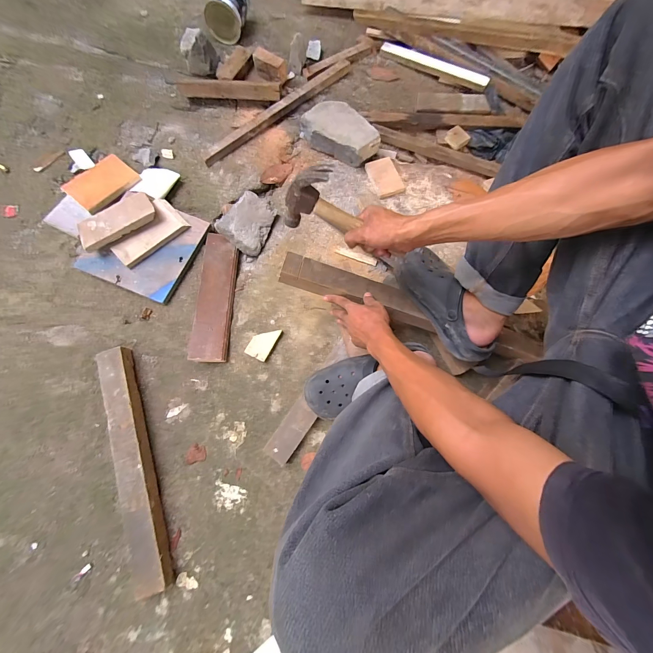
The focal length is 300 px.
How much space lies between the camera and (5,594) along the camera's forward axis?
1.978 ft

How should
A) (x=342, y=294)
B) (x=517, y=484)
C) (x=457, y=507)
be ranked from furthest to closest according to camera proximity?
(x=342, y=294)
(x=457, y=507)
(x=517, y=484)

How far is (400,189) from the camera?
837 millimetres

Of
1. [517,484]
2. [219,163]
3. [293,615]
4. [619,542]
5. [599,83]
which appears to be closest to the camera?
[619,542]

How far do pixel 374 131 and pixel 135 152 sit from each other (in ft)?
2.262

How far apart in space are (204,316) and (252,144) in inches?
21.61

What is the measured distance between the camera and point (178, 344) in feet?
2.364

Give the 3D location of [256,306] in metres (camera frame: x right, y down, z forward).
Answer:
(-0.176, -0.050, 0.751)

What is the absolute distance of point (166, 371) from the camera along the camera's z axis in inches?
27.97

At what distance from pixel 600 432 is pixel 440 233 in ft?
0.946

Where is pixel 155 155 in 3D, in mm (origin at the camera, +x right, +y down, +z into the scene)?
(-482, -480, 834)

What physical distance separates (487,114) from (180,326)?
1.063 meters

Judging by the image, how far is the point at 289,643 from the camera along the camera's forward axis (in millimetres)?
198

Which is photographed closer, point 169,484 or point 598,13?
point 169,484

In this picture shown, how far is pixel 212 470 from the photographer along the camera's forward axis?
0.654m

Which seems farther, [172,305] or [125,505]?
[172,305]

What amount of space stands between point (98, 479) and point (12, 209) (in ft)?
2.467

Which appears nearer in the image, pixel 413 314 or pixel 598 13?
pixel 413 314

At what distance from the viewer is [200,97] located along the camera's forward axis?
878 mm

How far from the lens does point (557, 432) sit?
11.35 inches

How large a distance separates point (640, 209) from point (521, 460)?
28.2cm

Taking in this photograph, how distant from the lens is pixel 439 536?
0.233 metres

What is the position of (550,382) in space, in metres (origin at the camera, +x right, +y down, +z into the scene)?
(0.248, 0.063, 0.329)
